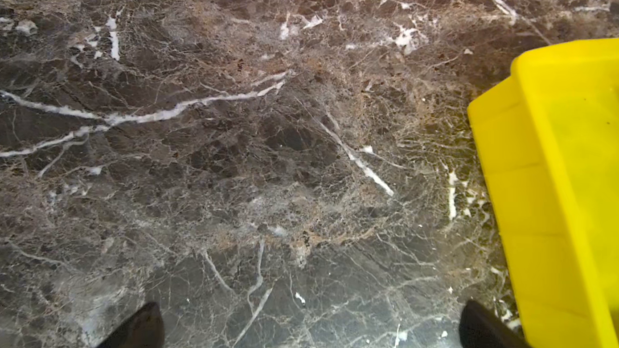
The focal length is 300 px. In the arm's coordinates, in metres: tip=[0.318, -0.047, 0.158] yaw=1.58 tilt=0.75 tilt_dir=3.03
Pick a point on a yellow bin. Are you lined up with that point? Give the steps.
Yellow bin: at (610, 128)
Spot straight below the gripper: (286, 271)
Error right in the picture ≈ 0.302 m
Error up in the picture ≈ 0.114 m
Picture right, in the arm's axes = (cos(yaw), sin(yaw)) = (cos(1.58), sin(1.58)) = (-0.009, 1.000)
Picture up, in the arm's axes = (-sin(yaw), cos(yaw)) = (-1.000, -0.009)
Move = error right · picture right + error up · picture up = 0.302 · (-0.009, 1.000) + 0.114 · (-1.000, -0.009) = (-0.117, 0.301) m
Goal = tip + move = (0.318, -0.047) + (-0.117, 0.301) = (0.201, 0.254) m
Distance to move = √((-0.117)² + 0.301²) = 0.323 m
Lined up (within 0.02 m)? 0.323 ≥ 0.02, so no
